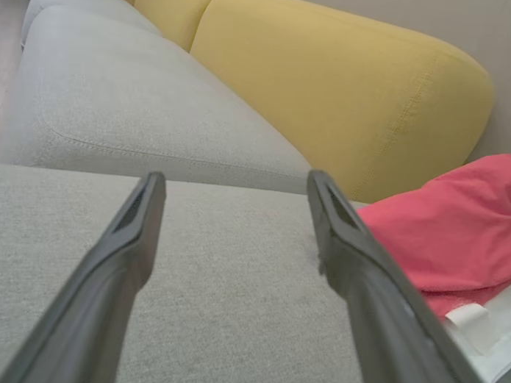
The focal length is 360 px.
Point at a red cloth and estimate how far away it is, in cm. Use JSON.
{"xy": [463, 243], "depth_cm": 31.2}
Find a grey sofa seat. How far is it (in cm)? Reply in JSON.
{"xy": [123, 111], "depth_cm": 57.0}
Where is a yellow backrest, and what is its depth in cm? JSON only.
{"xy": [368, 91], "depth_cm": 74.5}
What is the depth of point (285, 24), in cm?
104.1
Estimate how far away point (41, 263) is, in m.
0.218
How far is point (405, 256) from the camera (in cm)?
31.0
